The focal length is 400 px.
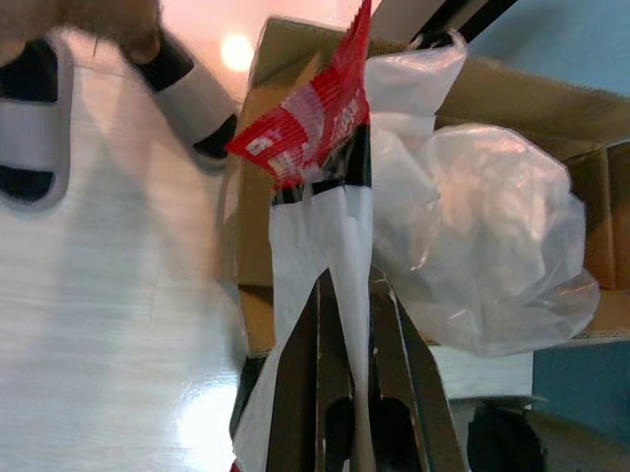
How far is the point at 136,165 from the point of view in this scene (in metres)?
0.598

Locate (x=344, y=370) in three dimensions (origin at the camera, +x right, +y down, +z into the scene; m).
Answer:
(0.004, 0.023, 0.069)

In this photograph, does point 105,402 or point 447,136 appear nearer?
point 447,136

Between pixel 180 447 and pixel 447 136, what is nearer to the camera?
pixel 447 136

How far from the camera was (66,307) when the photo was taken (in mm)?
554

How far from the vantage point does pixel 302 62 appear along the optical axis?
0.331 metres

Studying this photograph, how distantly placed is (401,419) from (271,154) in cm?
8.9

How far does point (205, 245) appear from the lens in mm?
613

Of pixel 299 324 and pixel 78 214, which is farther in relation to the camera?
pixel 78 214

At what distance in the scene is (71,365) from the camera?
0.547 metres

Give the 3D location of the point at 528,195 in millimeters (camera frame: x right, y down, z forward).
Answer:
(151, -28, 289)

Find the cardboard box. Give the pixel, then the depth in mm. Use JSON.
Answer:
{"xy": [512, 88], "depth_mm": 347}

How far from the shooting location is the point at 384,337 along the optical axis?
0.072m

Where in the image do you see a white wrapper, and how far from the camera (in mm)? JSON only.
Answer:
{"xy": [306, 256], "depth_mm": 125}

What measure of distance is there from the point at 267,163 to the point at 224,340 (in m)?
0.522

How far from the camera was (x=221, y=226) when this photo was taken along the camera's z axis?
0.624m

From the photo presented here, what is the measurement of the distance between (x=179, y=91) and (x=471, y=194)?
1.318 feet

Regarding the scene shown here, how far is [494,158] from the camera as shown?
287 millimetres
